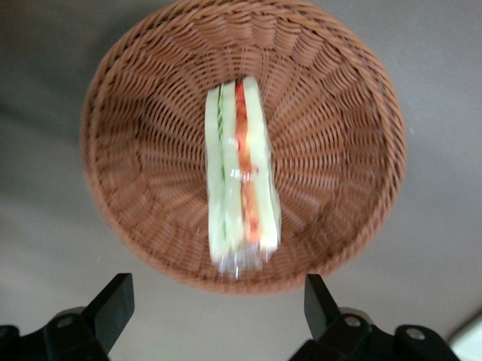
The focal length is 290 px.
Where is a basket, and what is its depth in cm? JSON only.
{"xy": [135, 113], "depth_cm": 28.8}
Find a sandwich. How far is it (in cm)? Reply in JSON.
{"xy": [241, 172], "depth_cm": 22.4}
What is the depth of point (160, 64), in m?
0.262
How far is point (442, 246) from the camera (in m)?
0.354
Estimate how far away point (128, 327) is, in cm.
45.0
